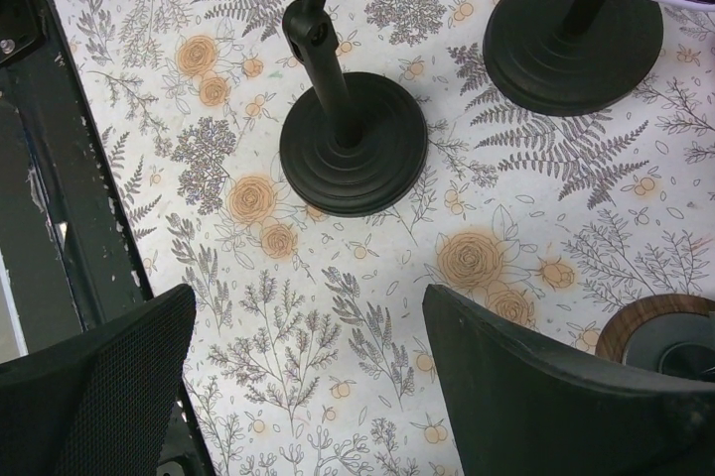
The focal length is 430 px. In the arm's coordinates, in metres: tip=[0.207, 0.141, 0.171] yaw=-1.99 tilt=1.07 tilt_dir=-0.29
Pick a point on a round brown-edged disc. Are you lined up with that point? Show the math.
Round brown-edged disc: at (648, 307)
Going straight down, the gripper lands at: (366, 309)
Offset right in the picture ≈ 0.177 m
Offset up in the picture ≈ -0.002 m
Picture right, in the arm's axes = (cos(yaw), sin(yaw)) = (cos(-1.99), sin(-1.99)) = (-0.407, -0.913)
Picture up, in the arm's axes = (-sin(yaw), cos(yaw)) = (0.913, -0.407)
Move = offset right · picture right + offset up · picture up = 0.177 · (-0.407, -0.913) + (-0.002) · (0.913, -0.407) = (-0.074, -0.161) m
Target = tip + move = (0.207, 0.141) + (-0.074, -0.161) = (0.133, -0.020) m
Distance to move = √((-0.074)² + (-0.161)²) = 0.177 m
Lined up (within 0.02 m)? 0.177 ≥ 0.02, so no
